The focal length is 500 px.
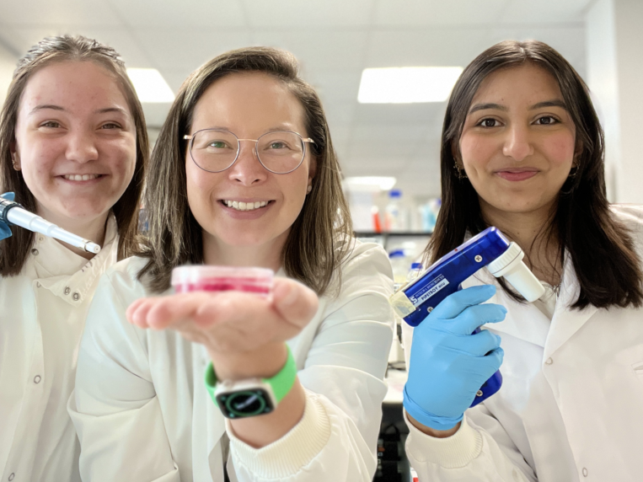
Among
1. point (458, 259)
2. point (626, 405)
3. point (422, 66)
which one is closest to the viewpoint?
point (458, 259)

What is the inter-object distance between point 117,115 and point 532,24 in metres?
3.48

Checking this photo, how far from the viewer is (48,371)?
1116 millimetres

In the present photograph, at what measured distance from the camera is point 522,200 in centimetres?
111

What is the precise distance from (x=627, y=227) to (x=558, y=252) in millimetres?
194

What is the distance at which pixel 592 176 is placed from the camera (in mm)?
1193

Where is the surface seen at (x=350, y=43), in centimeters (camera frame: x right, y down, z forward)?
(23, -153, 389)

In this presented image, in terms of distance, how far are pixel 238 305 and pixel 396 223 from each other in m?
4.16

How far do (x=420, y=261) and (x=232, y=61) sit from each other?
71cm

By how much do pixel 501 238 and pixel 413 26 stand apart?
3.29 metres

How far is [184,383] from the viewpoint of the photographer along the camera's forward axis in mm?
953

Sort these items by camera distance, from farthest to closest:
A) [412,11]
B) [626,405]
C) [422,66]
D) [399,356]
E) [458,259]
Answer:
[422,66], [412,11], [399,356], [626,405], [458,259]

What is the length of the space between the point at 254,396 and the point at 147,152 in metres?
1.04

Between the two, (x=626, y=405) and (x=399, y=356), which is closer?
(x=626, y=405)

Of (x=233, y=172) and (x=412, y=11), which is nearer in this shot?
(x=233, y=172)

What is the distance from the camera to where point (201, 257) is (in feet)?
3.44

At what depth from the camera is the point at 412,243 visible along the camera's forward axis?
448 centimetres

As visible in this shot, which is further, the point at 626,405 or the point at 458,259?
the point at 626,405

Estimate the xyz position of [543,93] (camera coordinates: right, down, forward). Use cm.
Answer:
(49, -32, 111)

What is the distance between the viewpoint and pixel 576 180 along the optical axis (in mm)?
1206

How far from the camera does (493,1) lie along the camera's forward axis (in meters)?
3.35

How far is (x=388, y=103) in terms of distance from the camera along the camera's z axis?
5158 mm

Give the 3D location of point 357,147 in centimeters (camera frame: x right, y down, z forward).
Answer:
(49, -128, 683)
